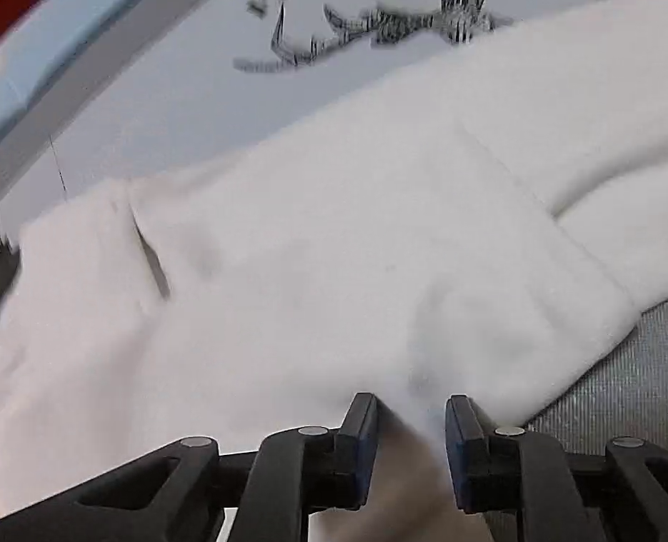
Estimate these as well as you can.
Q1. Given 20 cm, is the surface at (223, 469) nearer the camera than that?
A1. yes

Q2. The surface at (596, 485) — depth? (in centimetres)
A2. 8 cm

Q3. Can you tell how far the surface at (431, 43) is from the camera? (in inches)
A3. 10 in

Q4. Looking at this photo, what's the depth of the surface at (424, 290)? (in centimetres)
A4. 18 cm

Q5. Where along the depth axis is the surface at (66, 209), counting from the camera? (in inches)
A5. 12 in

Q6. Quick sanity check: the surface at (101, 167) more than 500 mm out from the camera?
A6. no

